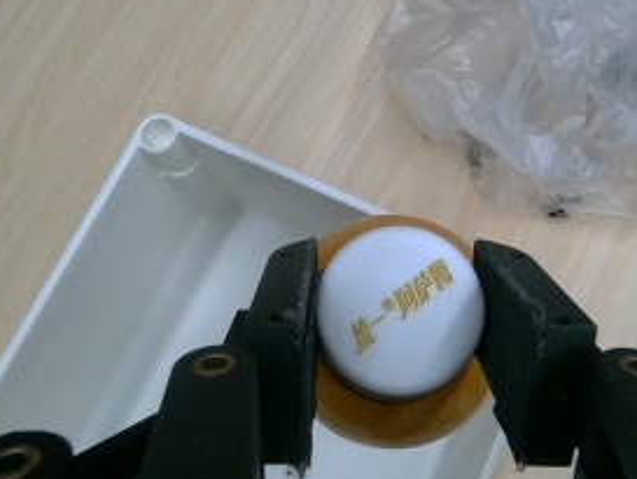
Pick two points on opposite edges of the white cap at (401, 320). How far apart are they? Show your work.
True size ≈ 3.0 cm
Edges: (401, 227), (401, 398)
Size in the image = 398 - 227 = 171 px
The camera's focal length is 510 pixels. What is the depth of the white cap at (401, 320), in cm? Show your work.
Depth = focal length * true size / size in the image = 510 * 3.0 / 171 = 8.9 cm
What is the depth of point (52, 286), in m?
0.22
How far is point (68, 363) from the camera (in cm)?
24.6
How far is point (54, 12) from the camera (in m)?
0.35
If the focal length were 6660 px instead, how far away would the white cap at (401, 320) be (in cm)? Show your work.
Depth = focal length * true size / size in the image = 6660 * 3.0 / 171 = 116.8 cm
